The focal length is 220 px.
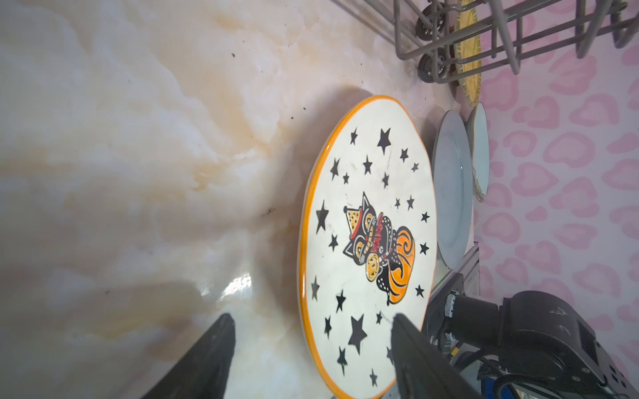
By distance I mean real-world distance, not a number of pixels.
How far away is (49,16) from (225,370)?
128 mm

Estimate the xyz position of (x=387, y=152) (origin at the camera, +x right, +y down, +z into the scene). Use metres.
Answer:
(0.071, -0.041, 0.206)

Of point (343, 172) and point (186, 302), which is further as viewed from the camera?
point (343, 172)

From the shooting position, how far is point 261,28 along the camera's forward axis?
0.413ft

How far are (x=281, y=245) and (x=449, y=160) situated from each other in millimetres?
350

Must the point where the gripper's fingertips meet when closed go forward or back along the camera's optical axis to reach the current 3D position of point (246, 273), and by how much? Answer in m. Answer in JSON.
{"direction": "forward", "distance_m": 0.025}

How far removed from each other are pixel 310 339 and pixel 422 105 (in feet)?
0.979

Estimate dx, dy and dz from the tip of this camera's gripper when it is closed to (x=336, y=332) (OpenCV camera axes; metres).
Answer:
(0.018, 0.033, 0.057)

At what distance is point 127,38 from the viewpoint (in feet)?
0.279

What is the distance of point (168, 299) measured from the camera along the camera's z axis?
0.095 metres

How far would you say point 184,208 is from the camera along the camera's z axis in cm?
9.9

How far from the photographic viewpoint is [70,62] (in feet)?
0.245

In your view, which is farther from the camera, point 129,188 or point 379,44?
point 379,44

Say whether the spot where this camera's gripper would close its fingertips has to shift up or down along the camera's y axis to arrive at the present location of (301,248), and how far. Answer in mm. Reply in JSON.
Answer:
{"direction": "up", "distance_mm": 27}

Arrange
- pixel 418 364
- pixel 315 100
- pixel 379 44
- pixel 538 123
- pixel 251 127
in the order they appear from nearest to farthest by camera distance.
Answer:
1. pixel 418 364
2. pixel 251 127
3. pixel 315 100
4. pixel 379 44
5. pixel 538 123

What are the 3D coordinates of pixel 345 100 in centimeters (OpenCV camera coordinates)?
(2.8, -7.4, 18.0)

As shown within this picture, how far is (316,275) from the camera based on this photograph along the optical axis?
135 millimetres

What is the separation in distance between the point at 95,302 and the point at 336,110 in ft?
0.543

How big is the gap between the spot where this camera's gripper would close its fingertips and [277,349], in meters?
0.054

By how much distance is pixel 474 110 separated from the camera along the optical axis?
0.435 meters

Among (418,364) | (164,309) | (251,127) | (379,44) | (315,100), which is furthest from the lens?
(379,44)

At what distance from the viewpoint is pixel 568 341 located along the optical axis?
23.8 cm

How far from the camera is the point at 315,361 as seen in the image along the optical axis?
12.0 cm

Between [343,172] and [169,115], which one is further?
[343,172]

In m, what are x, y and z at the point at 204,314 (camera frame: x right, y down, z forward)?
(-0.050, 0.050, 0.105)

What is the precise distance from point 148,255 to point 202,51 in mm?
88

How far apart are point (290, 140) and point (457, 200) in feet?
1.235
